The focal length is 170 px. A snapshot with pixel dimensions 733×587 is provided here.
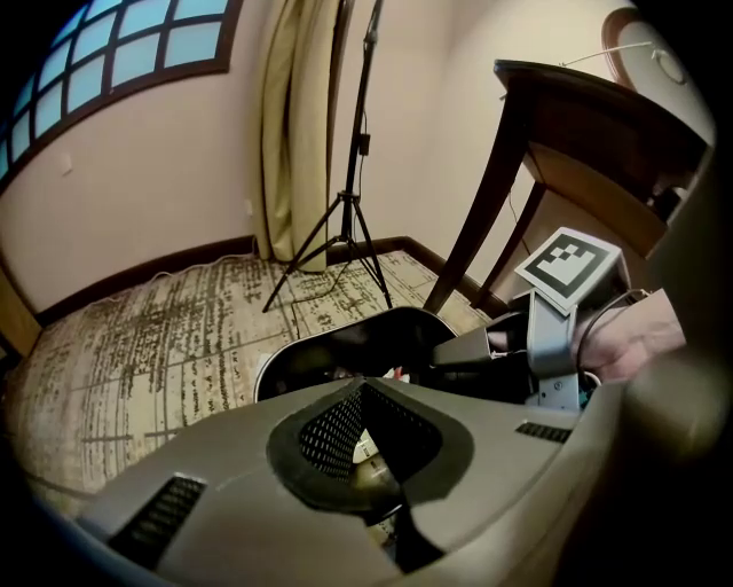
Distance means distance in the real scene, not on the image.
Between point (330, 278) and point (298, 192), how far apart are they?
393 mm

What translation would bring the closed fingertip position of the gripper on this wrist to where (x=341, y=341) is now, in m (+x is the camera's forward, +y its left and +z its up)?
(0.125, 0.037, -0.019)

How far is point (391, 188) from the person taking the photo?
83.8cm

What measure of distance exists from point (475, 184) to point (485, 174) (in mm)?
603

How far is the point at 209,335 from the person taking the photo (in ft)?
1.54

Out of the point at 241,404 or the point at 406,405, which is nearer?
the point at 406,405

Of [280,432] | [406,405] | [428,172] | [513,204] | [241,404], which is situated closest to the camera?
[280,432]

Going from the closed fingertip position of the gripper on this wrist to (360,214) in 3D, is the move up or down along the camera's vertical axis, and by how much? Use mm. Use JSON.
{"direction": "up", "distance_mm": 262}

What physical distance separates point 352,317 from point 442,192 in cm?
79.1

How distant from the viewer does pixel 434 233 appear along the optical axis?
36.25 inches

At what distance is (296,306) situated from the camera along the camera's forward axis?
0.64 m

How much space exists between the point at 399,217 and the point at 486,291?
0.64 meters

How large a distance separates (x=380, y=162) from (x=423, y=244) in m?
0.53

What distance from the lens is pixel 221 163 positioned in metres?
0.53

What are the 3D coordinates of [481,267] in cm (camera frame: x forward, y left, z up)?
(73.7, -57.8, 10.5)

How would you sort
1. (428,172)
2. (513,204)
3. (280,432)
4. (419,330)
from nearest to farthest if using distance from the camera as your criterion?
1. (280,432)
2. (419,330)
3. (513,204)
4. (428,172)

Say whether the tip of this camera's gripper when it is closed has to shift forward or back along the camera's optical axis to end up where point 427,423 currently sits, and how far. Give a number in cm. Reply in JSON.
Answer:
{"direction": "back", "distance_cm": 5.7}

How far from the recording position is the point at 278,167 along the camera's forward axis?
555mm

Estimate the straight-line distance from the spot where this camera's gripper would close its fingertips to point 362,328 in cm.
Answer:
13.6

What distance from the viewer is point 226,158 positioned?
53.2 centimetres

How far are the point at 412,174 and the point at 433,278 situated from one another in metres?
0.59

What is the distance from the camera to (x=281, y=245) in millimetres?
751

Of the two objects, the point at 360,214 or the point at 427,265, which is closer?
the point at 360,214

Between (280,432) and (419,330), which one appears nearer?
(280,432)

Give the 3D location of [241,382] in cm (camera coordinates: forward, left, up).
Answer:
(38.9, 33.9, -26.0)

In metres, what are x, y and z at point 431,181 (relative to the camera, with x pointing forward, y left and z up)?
(0.831, -0.382, 0.599)

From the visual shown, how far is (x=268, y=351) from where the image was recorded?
479mm
